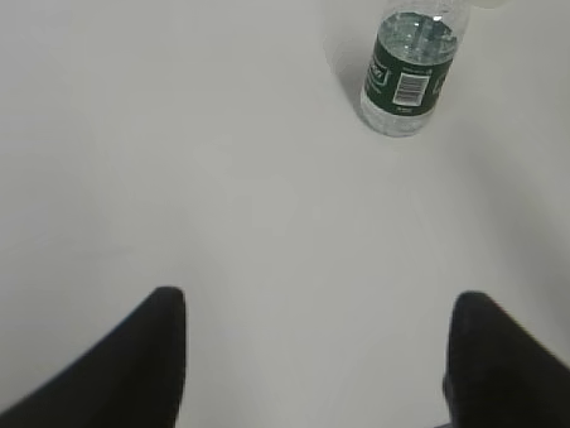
does the bottle fall within 15 centimetres of gripper tips no
